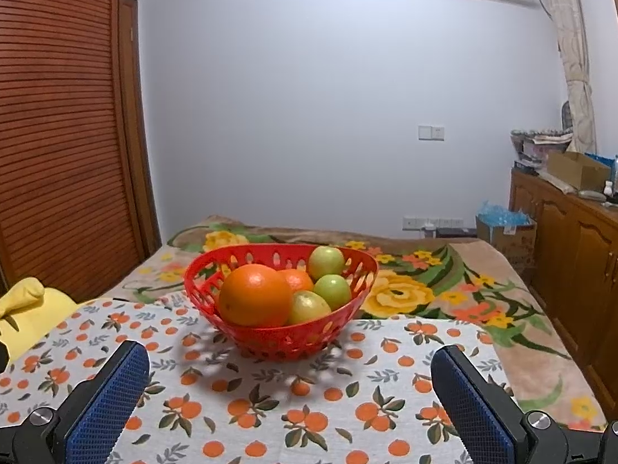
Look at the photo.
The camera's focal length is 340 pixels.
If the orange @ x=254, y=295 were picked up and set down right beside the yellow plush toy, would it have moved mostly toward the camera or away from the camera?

Away from the camera

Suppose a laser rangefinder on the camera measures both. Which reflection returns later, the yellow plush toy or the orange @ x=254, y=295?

The yellow plush toy

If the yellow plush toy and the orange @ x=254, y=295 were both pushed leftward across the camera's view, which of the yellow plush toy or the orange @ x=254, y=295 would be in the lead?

The yellow plush toy

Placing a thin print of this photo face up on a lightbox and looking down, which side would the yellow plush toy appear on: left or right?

Left

